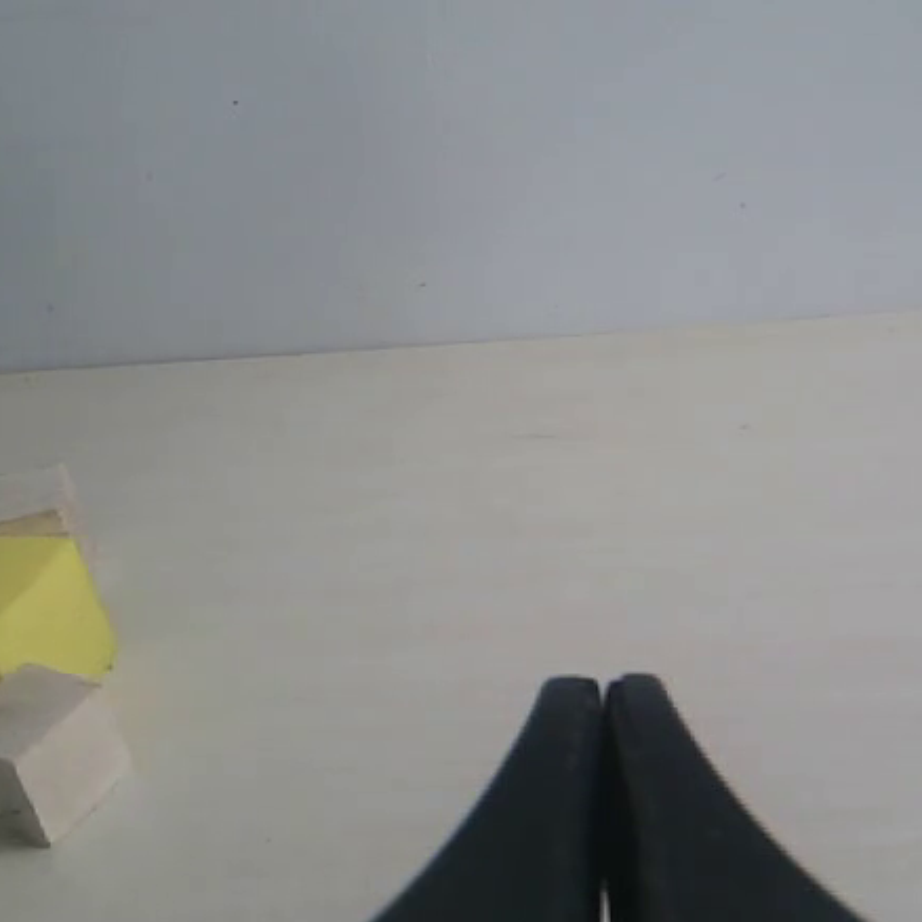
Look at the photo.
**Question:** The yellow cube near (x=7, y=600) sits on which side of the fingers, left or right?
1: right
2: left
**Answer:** 2: left

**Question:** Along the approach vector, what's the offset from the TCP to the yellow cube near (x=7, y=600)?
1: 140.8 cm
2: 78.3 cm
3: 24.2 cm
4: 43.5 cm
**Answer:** 3: 24.2 cm

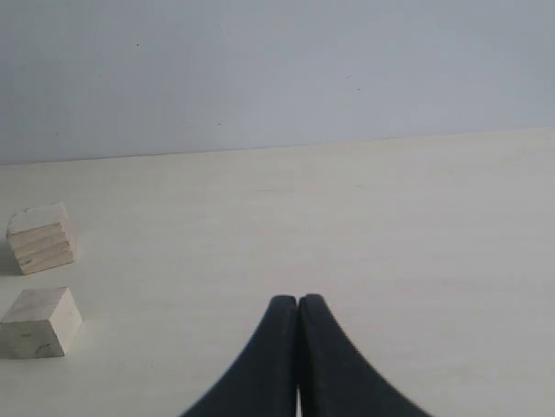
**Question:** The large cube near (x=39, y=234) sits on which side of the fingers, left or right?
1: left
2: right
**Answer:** 1: left

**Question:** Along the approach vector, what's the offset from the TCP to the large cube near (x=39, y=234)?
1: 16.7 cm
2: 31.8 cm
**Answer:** 2: 31.8 cm

